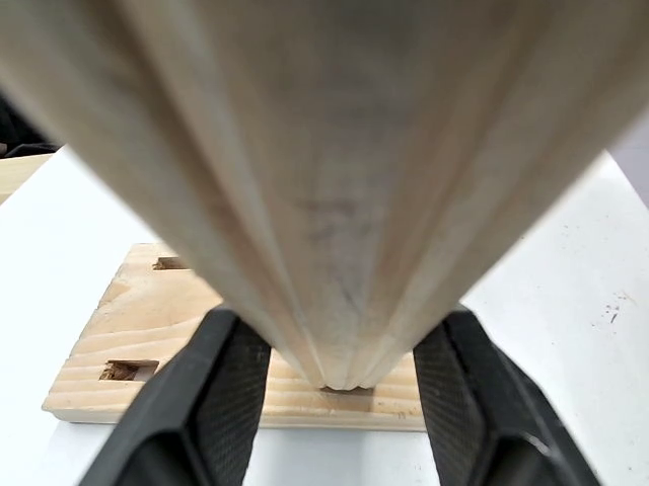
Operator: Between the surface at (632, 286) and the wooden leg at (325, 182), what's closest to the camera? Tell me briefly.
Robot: The wooden leg at (325, 182), by the look of it.
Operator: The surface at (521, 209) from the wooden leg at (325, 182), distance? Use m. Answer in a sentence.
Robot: It's about 0.027 m.
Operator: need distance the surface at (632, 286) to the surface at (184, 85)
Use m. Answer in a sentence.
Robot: My estimate is 0.280 m.
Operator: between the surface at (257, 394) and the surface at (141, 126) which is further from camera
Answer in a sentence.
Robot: I'd go with the surface at (257, 394).
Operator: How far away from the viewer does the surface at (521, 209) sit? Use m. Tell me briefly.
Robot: Close to 0.042 m.
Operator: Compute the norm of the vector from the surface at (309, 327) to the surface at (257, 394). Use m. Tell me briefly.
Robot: Approximately 0.028 m.
